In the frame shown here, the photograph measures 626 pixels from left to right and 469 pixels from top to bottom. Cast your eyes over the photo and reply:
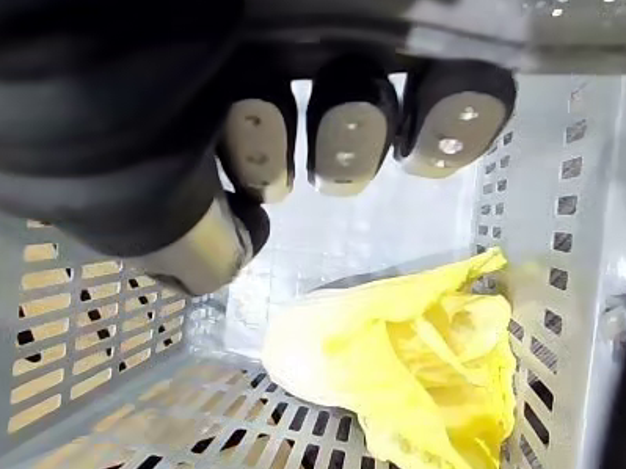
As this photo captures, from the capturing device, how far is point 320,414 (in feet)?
0.976

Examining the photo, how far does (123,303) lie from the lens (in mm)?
293

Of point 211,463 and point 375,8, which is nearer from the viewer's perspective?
point 375,8

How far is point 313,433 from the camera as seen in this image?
0.279 m

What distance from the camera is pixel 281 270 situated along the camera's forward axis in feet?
1.199

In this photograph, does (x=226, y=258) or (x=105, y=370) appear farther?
(x=105, y=370)

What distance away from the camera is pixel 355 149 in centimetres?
9.3

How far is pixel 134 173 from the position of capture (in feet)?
0.201

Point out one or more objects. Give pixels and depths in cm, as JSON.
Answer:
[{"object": "basket handle", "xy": [601, 13], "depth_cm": 6.6}]

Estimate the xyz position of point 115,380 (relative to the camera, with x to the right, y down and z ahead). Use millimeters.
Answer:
(-125, 93, 293)

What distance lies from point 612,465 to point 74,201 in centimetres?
14.7

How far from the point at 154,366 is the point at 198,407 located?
53 millimetres

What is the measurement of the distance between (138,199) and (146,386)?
0.893 ft

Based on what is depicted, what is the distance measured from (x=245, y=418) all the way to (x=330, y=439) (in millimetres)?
52

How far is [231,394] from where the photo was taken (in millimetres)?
312

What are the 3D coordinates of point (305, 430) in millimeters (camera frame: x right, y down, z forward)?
(-5, 113, 280)

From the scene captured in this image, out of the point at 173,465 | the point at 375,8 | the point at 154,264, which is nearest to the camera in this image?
the point at 375,8

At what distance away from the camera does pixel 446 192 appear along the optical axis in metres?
0.333
